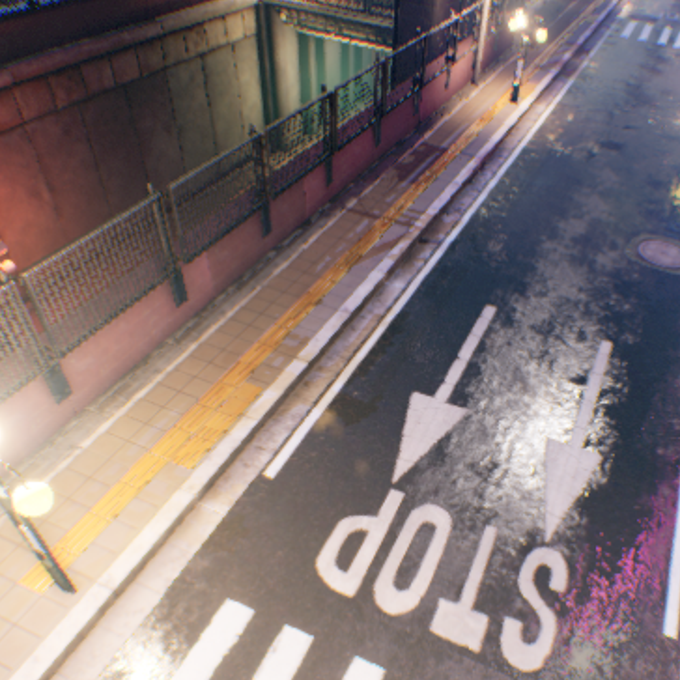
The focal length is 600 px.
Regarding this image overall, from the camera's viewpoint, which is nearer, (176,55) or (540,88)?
(540,88)

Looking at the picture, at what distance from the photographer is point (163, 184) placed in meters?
24.5

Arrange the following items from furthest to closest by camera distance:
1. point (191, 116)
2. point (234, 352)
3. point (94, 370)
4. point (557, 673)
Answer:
point (191, 116) > point (234, 352) > point (94, 370) > point (557, 673)

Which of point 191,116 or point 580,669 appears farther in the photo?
point 191,116

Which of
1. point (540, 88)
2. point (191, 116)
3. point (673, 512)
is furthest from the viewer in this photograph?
point (191, 116)

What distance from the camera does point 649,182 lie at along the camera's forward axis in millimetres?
14885

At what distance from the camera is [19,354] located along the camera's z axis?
711cm

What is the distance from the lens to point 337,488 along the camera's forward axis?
7.63 meters

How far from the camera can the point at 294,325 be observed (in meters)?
9.91

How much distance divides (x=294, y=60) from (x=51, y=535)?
2581 cm

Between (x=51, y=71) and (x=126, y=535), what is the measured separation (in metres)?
16.5

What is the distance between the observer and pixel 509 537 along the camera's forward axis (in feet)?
22.8

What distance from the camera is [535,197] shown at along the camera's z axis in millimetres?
14106

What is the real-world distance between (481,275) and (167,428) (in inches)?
254

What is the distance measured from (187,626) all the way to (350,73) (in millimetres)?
31825

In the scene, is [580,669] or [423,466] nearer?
[580,669]

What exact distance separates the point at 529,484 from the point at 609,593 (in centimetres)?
171

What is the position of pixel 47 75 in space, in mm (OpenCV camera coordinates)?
(-8059, -7270, 19255)

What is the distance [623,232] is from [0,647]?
1295cm

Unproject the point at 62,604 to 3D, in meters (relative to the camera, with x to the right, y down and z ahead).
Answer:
(-2.83, 2.76, 6.31)

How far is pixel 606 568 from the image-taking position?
657 cm

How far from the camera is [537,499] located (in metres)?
7.39

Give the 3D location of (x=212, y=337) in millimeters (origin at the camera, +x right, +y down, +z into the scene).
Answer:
(-1924, 23, 9717)
